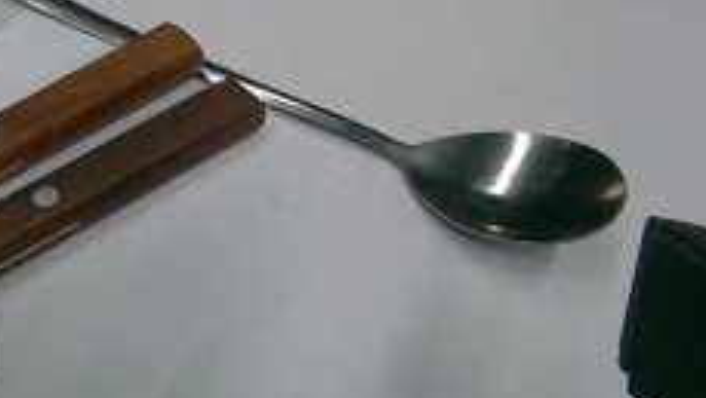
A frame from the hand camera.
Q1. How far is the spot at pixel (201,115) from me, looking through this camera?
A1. About 6.6 inches.

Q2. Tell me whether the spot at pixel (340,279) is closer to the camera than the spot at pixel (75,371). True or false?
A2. False.

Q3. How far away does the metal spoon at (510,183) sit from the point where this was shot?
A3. About 6.8 inches.

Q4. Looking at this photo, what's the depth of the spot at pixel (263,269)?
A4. About 6.1 inches.

